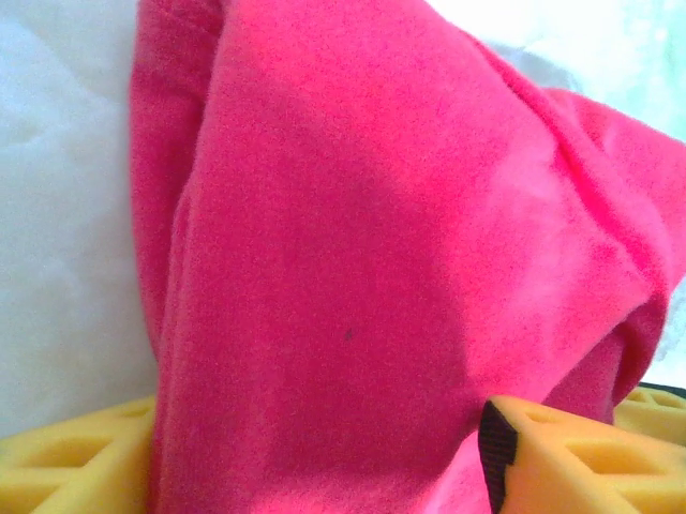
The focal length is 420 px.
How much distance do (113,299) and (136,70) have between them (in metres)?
0.05

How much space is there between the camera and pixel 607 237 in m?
0.13

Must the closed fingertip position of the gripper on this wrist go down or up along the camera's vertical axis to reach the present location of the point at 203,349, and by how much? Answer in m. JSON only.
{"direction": "up", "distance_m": 0.019}

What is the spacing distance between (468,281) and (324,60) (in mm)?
57

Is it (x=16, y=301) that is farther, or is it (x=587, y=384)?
(x=587, y=384)

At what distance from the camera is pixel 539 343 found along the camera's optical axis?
0.11m

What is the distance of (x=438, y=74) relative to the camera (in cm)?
9.5

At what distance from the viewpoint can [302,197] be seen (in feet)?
0.27

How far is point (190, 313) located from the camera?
7.2 cm

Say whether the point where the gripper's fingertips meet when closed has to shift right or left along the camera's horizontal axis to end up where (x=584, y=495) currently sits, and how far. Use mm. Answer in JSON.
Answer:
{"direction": "right", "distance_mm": 33}

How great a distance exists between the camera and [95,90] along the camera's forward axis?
0.273ft

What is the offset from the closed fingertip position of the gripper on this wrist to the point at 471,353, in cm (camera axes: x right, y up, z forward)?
(3.0, 1.3, 0.3)

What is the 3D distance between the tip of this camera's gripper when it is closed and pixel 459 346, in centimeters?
3.1

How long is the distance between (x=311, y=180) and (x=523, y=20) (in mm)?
139

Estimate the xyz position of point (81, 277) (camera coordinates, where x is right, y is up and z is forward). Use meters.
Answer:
(-0.051, -0.004, 0.085)

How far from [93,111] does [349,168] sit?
52 millimetres

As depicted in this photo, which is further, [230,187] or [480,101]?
[480,101]

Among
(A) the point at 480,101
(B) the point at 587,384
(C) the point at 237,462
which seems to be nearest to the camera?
(C) the point at 237,462

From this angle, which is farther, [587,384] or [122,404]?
[587,384]

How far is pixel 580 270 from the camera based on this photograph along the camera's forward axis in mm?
123

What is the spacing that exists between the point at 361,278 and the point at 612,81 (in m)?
0.21

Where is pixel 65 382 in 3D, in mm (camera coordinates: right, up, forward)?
(-55, -25, 85)

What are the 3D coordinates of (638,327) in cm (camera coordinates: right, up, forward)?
(10.3, -2.3, 14.2)

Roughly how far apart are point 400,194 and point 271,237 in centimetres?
2.9

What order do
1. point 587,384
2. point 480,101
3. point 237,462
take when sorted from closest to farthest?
point 237,462 < point 480,101 < point 587,384

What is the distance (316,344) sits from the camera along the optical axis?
0.08 meters

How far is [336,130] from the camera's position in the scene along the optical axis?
3.26 inches
